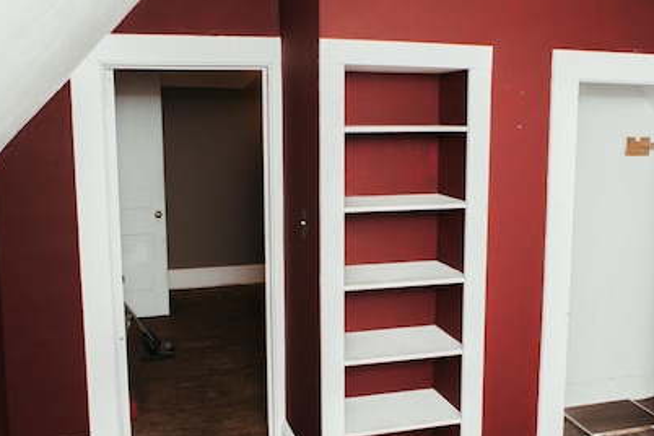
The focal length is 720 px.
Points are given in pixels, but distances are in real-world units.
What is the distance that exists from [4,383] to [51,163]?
3.39 feet

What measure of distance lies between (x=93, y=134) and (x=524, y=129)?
1960mm

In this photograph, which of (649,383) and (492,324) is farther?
(649,383)

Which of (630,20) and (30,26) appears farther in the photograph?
(630,20)

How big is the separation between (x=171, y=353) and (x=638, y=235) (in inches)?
130

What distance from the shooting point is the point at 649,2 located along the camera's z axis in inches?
129

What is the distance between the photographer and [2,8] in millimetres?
1488

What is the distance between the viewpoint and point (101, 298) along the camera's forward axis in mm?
3487

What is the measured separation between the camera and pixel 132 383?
4.77 m

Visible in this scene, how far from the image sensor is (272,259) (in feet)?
12.0

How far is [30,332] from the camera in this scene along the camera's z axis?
3.44 m

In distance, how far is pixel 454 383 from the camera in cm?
330

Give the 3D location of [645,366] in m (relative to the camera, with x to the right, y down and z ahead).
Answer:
(1.98, 0.93, 4.35)

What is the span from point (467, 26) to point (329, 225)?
3.38 feet

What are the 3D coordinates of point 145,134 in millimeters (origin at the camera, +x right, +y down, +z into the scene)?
(-1489, -689, 6037)

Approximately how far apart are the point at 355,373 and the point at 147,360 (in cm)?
225

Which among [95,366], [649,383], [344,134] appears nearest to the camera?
[344,134]

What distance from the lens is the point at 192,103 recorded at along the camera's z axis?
7049mm

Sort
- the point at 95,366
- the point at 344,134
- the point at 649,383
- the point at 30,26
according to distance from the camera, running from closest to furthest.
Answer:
the point at 30,26 → the point at 344,134 → the point at 95,366 → the point at 649,383

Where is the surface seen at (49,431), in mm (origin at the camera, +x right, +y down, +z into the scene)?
(-1322, 1024, 3506)

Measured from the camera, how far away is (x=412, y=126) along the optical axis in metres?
3.19

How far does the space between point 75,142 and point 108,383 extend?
116 centimetres

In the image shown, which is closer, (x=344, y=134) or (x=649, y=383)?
(x=344, y=134)
